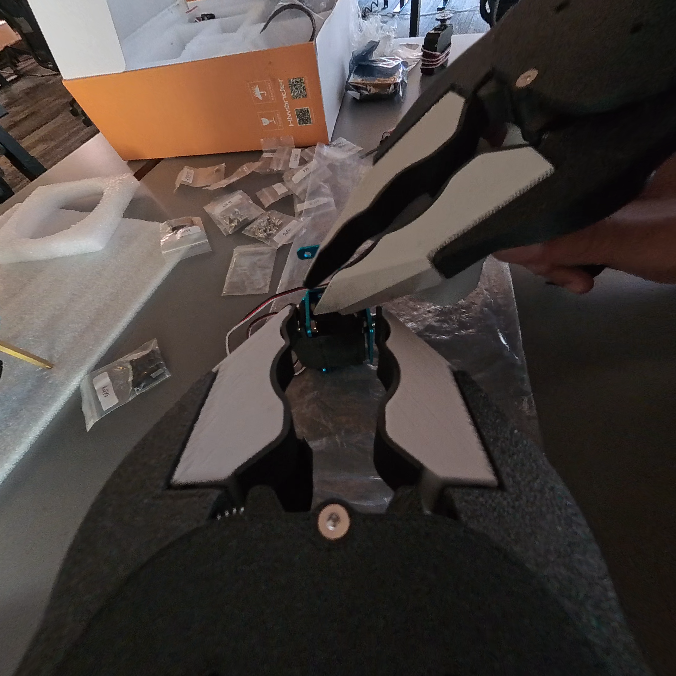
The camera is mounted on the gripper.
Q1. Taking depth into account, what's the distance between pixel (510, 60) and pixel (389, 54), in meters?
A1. ~0.469 m

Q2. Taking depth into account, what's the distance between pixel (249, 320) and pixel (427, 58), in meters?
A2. ~0.435 m

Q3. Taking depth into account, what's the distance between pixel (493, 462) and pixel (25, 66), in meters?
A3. ~6.274 m

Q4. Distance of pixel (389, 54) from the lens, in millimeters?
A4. ~426 mm

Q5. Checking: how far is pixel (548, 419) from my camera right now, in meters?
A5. ~0.156 m

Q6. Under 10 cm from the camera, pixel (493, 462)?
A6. Yes

